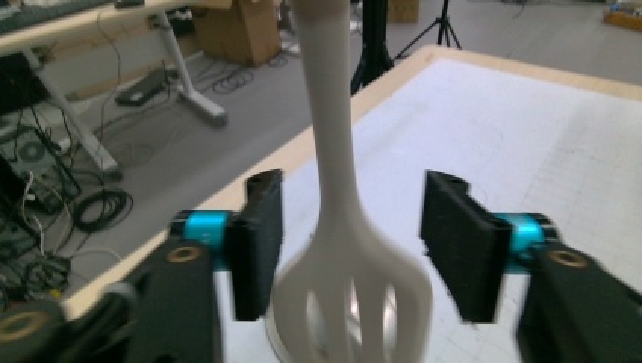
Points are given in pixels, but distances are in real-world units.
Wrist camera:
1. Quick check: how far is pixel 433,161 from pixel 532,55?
2.22 meters
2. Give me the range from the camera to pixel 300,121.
1.72 meters
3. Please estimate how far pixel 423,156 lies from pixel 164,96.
2.00 meters
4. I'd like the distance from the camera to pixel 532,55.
2.13 meters
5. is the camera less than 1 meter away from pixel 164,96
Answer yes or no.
no
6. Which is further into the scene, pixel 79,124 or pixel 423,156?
pixel 79,124
